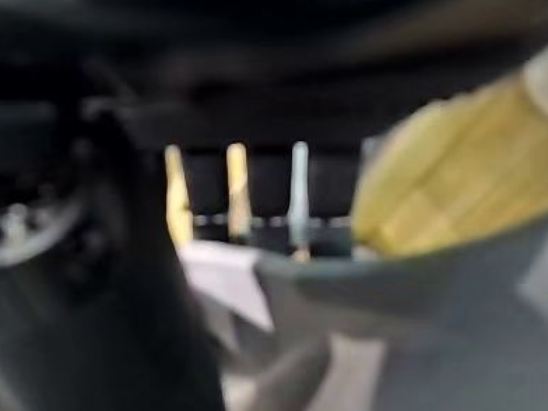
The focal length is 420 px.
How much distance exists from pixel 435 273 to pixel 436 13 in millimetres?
69

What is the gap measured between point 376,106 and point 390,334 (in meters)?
0.059

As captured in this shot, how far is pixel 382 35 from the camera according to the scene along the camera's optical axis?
0.048 meters

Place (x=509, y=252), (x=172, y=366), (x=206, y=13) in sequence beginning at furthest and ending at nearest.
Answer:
(x=509, y=252)
(x=172, y=366)
(x=206, y=13)

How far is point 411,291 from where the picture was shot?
0.100m

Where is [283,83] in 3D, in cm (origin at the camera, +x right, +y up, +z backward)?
(0.1, 1.5, -5.3)

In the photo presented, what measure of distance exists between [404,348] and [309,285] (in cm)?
2.6

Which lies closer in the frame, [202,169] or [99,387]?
[99,387]

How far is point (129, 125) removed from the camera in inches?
2.39

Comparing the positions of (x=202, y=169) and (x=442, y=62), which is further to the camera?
(x=202, y=169)

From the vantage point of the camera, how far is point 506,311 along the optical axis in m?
0.093

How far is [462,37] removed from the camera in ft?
0.166

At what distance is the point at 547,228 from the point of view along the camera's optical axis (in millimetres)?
103

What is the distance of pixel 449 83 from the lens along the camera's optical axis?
0.058 m

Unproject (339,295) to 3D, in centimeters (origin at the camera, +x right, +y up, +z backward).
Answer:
(1.6, -2.2, -10.3)

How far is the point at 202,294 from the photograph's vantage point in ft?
0.354

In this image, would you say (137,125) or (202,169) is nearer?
(137,125)

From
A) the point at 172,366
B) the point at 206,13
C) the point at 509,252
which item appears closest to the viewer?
the point at 206,13

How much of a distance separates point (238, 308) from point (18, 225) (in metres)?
0.064

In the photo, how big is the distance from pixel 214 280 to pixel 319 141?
0.165ft

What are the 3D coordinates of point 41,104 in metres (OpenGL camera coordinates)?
(-0.027, 0.012, -0.050)

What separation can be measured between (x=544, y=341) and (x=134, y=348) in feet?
0.264

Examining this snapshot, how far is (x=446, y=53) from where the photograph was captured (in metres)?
0.052
